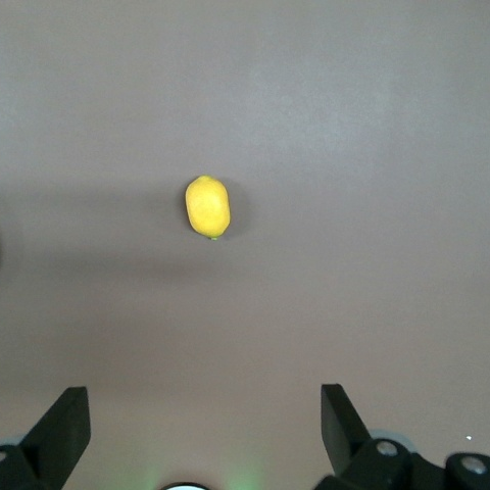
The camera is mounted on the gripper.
What about the lemon, within 20 centimetres of the jaw tips?
no
